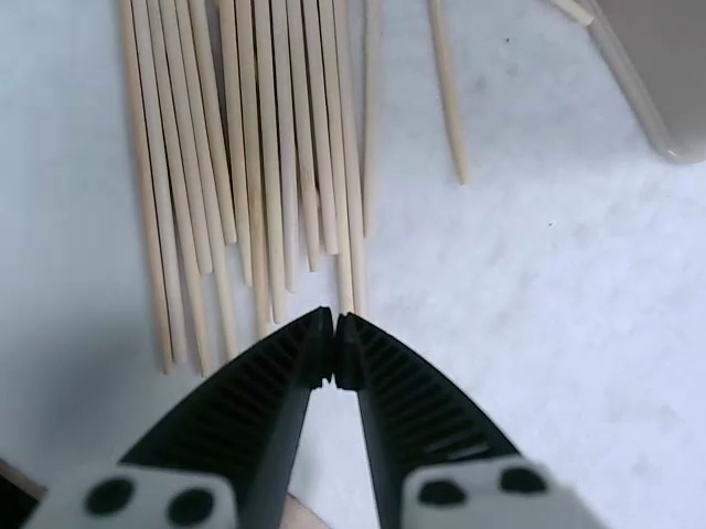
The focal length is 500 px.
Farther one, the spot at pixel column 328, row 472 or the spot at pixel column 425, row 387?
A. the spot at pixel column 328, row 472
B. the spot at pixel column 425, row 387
A. the spot at pixel column 328, row 472
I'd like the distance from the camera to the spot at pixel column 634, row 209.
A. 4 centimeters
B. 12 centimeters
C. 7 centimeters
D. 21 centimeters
D. 21 centimeters
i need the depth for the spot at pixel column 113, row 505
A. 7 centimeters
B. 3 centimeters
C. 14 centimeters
A. 7 centimeters
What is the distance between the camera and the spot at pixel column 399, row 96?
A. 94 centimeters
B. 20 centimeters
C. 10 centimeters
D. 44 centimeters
B. 20 centimeters
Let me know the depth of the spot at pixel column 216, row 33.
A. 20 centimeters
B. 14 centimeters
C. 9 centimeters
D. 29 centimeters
A. 20 centimeters
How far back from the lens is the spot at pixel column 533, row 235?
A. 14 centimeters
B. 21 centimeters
B. 21 centimeters
